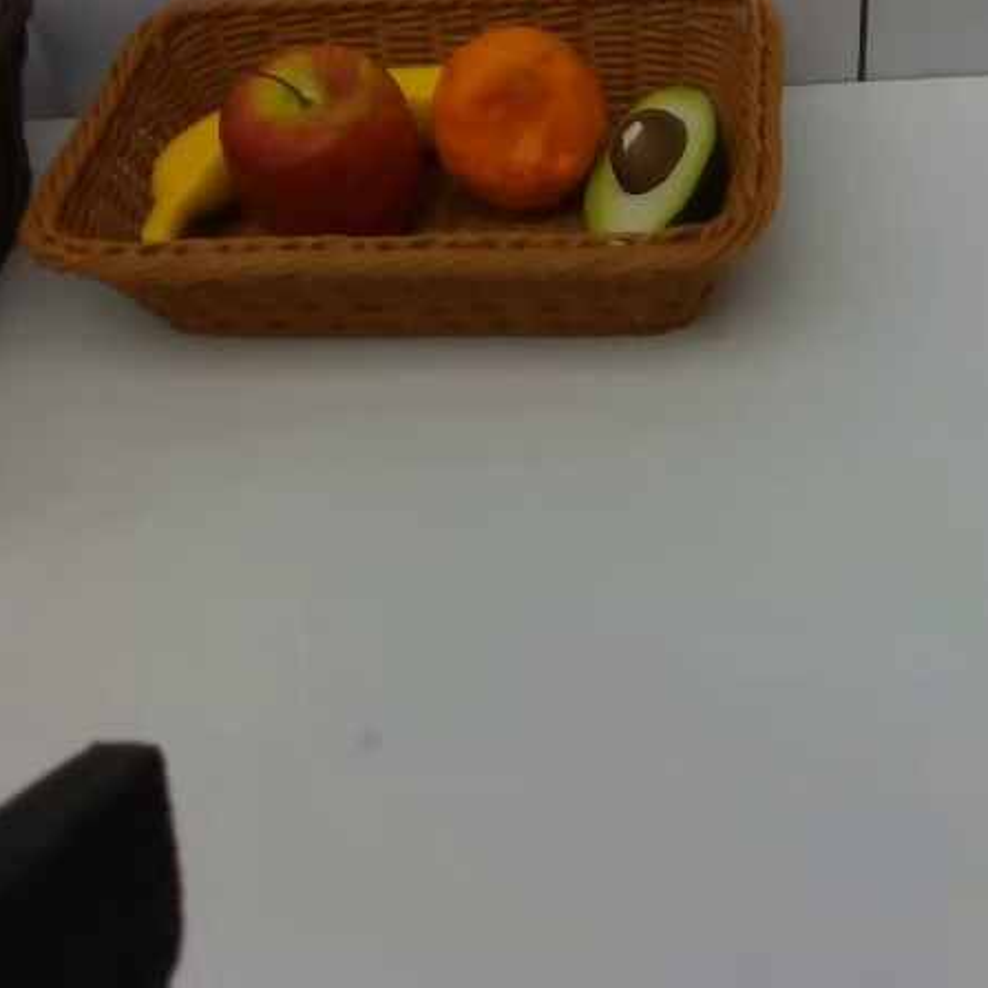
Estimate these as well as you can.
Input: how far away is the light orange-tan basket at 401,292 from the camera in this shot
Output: Looks like 520 mm.
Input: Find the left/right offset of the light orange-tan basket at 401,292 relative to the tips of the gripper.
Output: I'd say 105 mm left.
